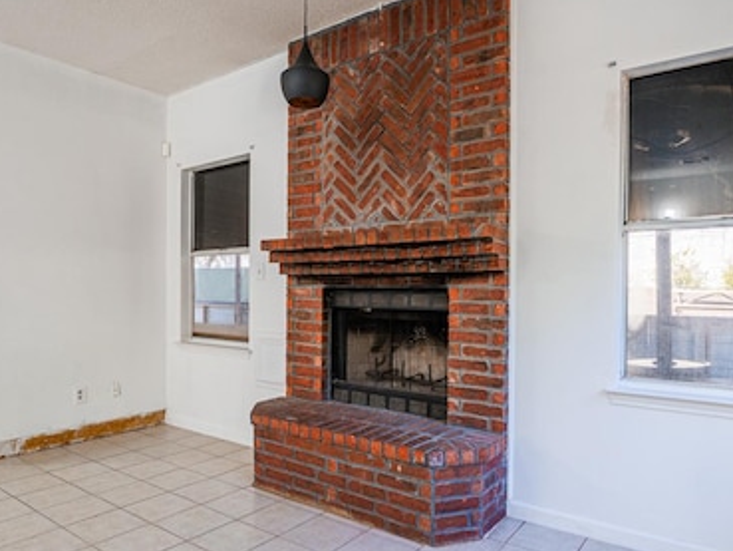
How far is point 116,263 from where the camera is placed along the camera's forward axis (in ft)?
14.7

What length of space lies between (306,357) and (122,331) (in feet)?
6.49

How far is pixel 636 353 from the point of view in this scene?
8.46ft

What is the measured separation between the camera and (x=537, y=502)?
2.76 m

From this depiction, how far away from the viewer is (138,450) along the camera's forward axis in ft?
13.0

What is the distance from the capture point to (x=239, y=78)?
4.23 metres

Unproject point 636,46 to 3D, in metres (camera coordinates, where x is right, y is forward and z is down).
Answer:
(1.30, 2.55, -1.10)

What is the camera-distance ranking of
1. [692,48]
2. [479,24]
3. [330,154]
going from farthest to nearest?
1. [330,154]
2. [479,24]
3. [692,48]

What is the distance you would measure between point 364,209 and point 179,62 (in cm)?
204

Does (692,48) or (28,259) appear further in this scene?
(28,259)

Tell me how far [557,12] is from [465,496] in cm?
253

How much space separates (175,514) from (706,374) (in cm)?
282

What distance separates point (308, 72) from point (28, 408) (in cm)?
327

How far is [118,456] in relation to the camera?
3831 millimetres

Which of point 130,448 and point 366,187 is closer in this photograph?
point 366,187

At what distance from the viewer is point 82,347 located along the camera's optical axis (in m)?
4.26

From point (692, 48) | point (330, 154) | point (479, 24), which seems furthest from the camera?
point (330, 154)

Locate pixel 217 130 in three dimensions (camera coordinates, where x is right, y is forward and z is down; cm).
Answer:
(-124, 438, -120)

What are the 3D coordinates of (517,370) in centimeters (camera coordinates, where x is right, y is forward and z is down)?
(82, 283, 53)

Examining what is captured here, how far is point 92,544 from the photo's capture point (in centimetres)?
252

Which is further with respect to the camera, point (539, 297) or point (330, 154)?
point (330, 154)

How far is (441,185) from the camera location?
3.01m

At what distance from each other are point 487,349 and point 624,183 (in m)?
1.07
